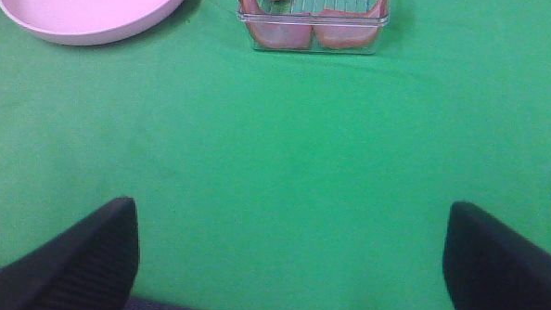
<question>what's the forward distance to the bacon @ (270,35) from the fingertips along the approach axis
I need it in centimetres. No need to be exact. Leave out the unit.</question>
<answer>32</answer>
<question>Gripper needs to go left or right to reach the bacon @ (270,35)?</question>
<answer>left</answer>
